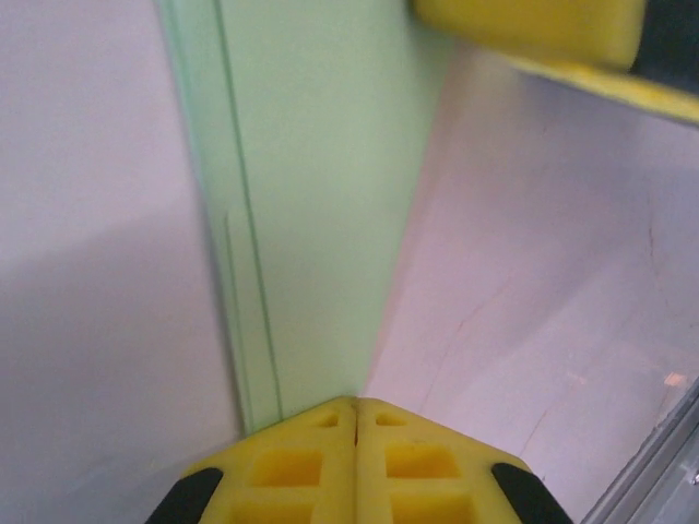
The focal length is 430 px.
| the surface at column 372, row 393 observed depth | 4 inches |
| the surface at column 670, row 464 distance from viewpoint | 10 inches |
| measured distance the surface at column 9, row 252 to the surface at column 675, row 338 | 10 inches |
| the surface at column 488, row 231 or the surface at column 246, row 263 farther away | the surface at column 488, row 231 |
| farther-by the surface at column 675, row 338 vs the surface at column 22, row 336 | 6 inches |
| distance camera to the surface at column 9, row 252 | 2 inches |
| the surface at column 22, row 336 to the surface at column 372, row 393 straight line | 3 inches |
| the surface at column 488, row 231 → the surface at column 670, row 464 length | 10 inches |
